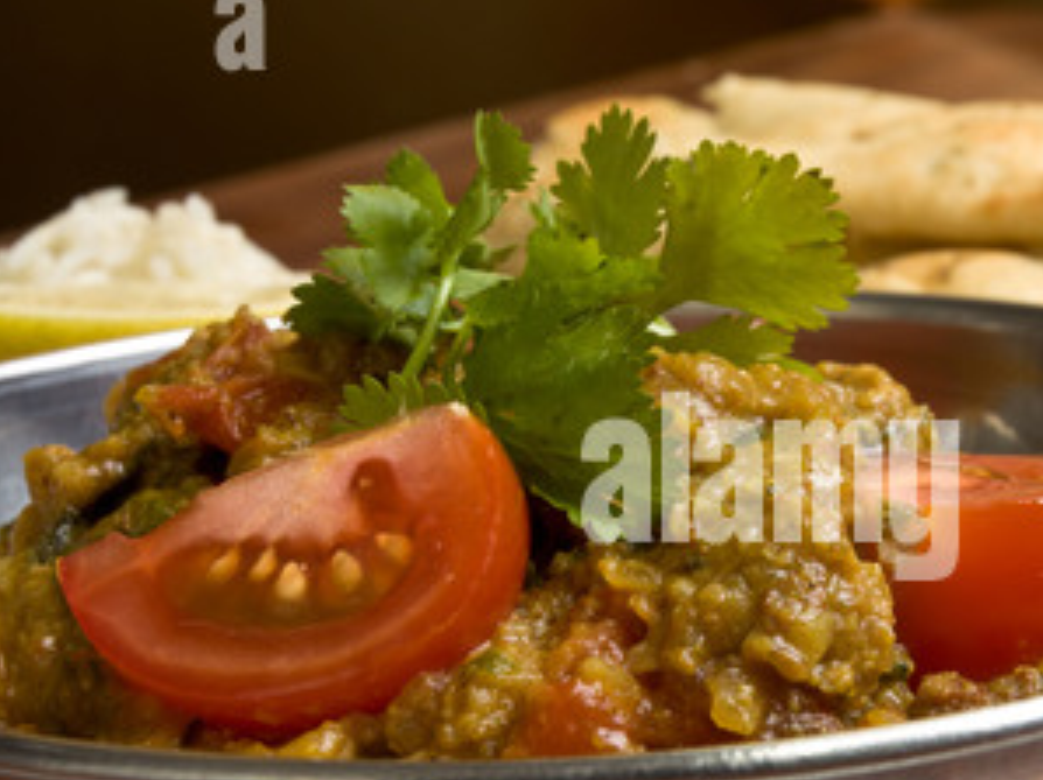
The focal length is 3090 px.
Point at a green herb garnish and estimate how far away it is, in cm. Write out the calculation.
Position in the image: (575, 285)
Edge pixels: (295, 327), (841, 236)
Span in pixels = √((841 − 295)² + (327 − 236)²) = 554 px
True span ≈ 6.3 cm
Depth = focal length × true span / span in pixels = 3090 × 6.3 / 554 = 35.1 cm
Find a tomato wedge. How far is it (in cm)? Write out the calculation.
Position in the image: (313, 578)
Edge pixels: (99, 652), (526, 505)
Span in pixels = √((526 − 99)² + (652 − 505)²) = 452 px
True span ≈ 4.7 cm
Depth = focal length × true span / span in pixels = 3090 × 4.7 / 452 = 32.1 cm
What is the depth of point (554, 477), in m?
0.334
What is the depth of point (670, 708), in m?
0.323
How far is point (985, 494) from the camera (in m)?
0.337
